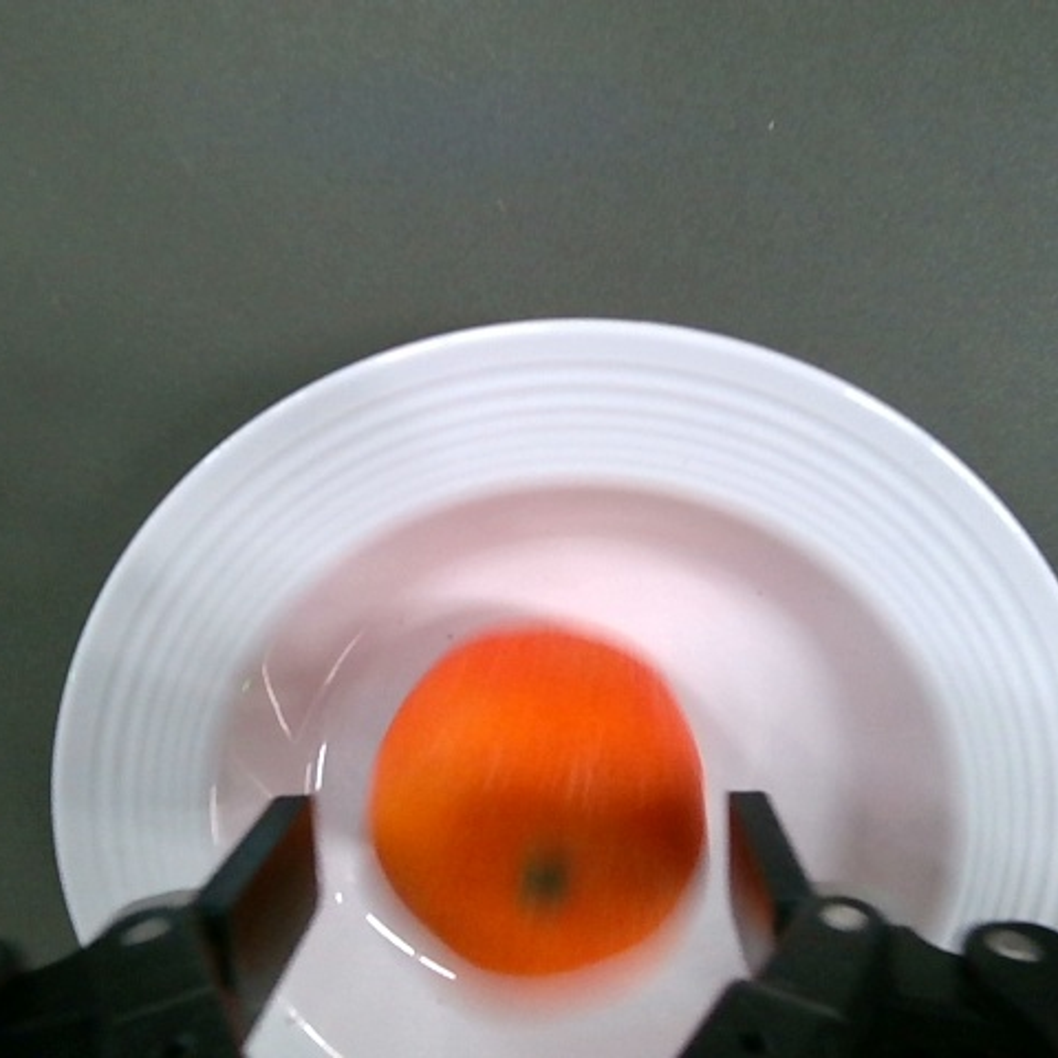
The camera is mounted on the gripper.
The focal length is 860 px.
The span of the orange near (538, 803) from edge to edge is 0.062 m.
